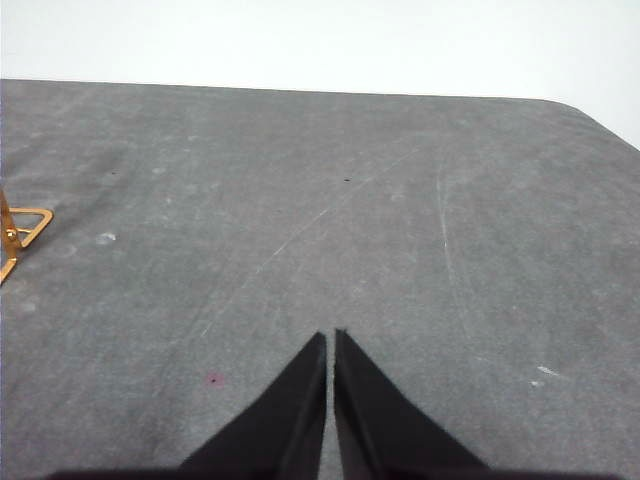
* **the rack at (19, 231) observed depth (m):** 0.357
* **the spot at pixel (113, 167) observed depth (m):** 0.463
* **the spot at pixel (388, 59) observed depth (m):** 0.670
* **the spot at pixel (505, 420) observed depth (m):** 0.248
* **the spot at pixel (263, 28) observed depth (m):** 0.649
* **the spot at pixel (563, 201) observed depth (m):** 0.443
